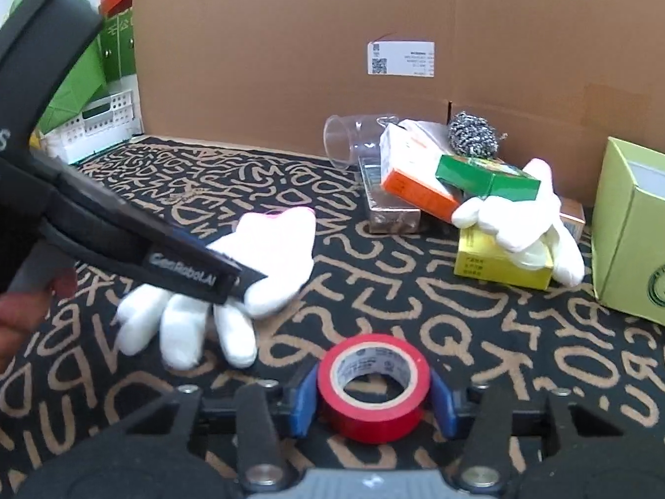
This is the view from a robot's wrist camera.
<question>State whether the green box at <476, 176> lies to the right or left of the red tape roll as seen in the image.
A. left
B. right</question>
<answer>B</answer>
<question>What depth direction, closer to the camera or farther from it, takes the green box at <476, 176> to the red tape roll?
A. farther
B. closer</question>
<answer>B</answer>
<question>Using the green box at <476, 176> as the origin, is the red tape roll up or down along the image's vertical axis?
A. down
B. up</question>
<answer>A</answer>
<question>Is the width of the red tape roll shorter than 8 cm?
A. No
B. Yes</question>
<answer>B</answer>
